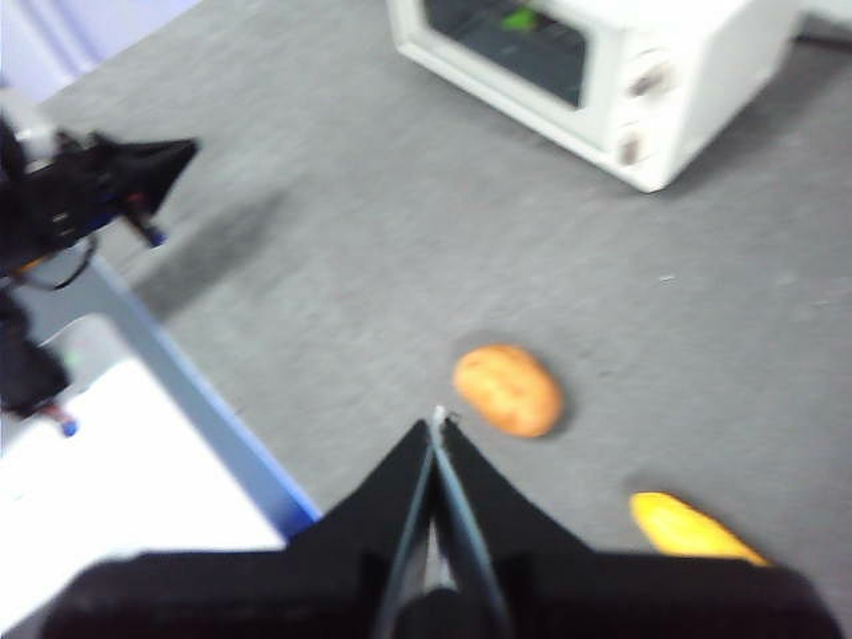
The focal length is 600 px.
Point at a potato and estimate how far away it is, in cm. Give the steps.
Position in the image: (506, 390)
Edges: (470, 350), (553, 429)
Span in the image = sqrt((553 - 470)**2 + (429 - 350)**2) = 115 px
Real span ~ 9.2 cm
Depth = focal length * real span / span in the image = 600 * 9.2 / 115 = 48.0 cm
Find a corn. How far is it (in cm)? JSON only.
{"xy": [691, 530], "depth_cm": 42.5}
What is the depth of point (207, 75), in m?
0.77
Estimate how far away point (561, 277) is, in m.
0.58
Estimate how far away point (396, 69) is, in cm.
74.2
